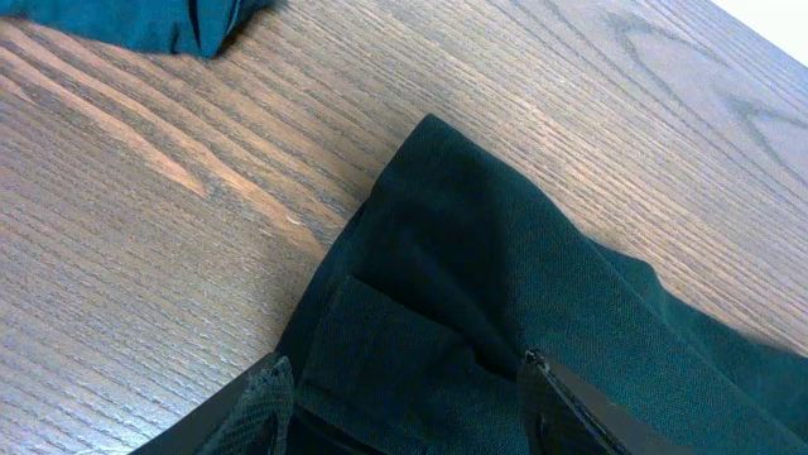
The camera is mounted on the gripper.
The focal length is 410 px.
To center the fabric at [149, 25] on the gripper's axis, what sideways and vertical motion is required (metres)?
Slide 0.107 metres left and 0.073 metres up.
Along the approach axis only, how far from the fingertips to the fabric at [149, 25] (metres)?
0.117 metres or so.
